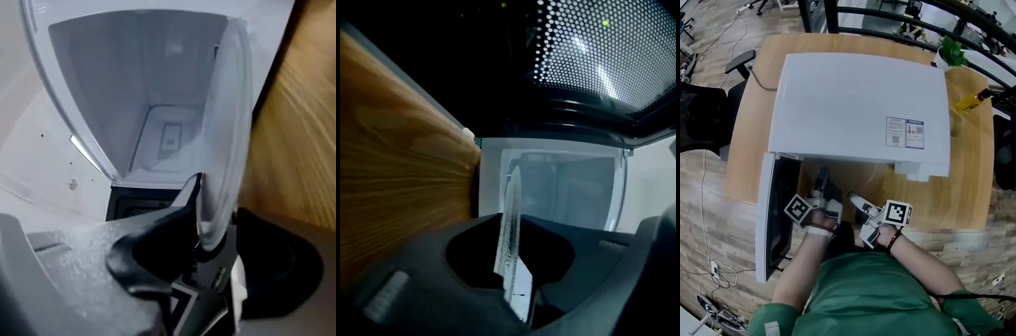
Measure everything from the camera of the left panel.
Question: Which of the point at (282, 208) and the point at (131, 139) is at the front, depth-wise?
Answer: The point at (282, 208) sits closer.

Question: The point at (253, 198) and the point at (137, 131): which is further from the camera?
Answer: The point at (137, 131) is the more distant one.

Question: From where this photo was taken, how far away is the point at (191, 163), in centimeters? Roughly is fine.
Answer: Roughly 35 centimetres.

